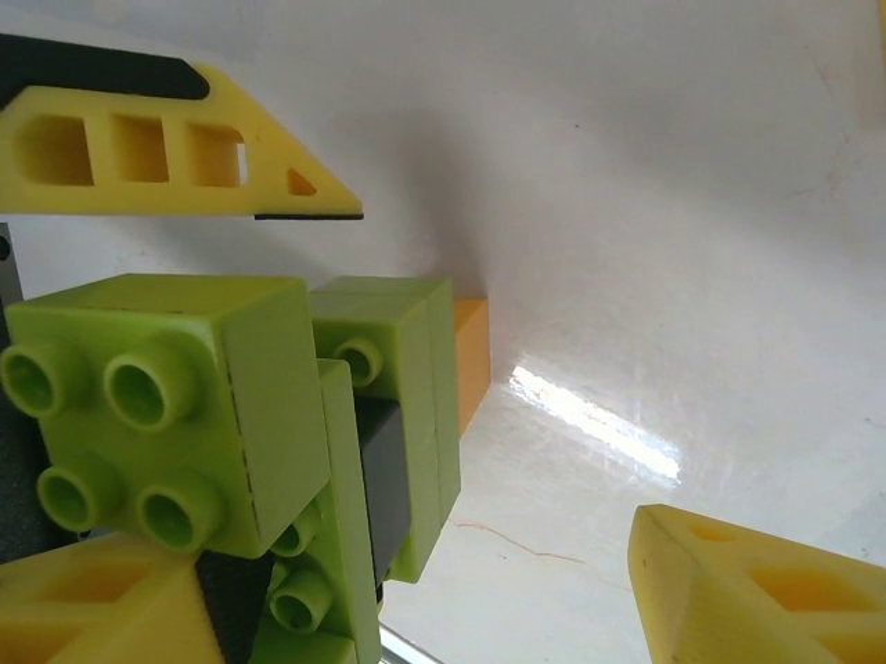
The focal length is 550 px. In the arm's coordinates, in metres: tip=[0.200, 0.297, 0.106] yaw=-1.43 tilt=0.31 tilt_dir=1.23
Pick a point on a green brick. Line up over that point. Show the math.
Green brick: pixel (216, 436)
Where the gripper would land: (526, 347)
Offset right in the picture ≈ -0.019 m
Offset up in the picture ≈ 0.031 m (measured parallel to the ground, though from here the point appears below the landing spot)
Picture right, in the arm's axes = (cos(yaw), sin(yaw)) = (cos(-1.43), sin(-1.43)) = (0.140, -0.990)
Picture up, in the arm's axes = (-sin(yaw), cos(yaw)) = (0.990, 0.140)
Move = offset right × picture right + offset up × picture up = -0.019 × (0.140, -0.990) + 0.031 × (0.990, 0.140) = (0.028, 0.023) m
Target = tip + move = (0.200, 0.297) + (0.028, 0.023) = (0.228, 0.320) m
Length of the move = √(0.028² + 0.023²) = 0.036 m
Lined up before the move (within 0.02 m)? 0.036 ≥ 0.02, so no
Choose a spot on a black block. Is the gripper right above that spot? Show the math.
Black block: pixel (380, 418)
Where the gripper would land: (526, 347)
Offset right in the picture ≈ -0.017 m
Offset up in the picture ≈ 0.014 m (measured parallel to the ground, though from here the point appears below the landing spot)
Picture right, in the arm's axes = (cos(yaw), sin(yaw)) = (cos(-1.43), sin(-1.43)) = (0.140, -0.990)
Picture up, in the arm's axes = (-sin(yaw), cos(yaw)) = (0.990, 0.140)
Move = offset right × picture right + offset up × picture up = -0.017 × (0.140, -0.990) + 0.014 × (0.990, 0.140) = (0.011, 0.019) m
Target = tip + move = (0.200, 0.297) + (0.011, 0.019) = (0.211, 0.316) m
Length of the move = √(0.011² + 0.019²) = 0.022 m
Lined up (within 0.02 m)? 0.022 ≥ 0.02, so no
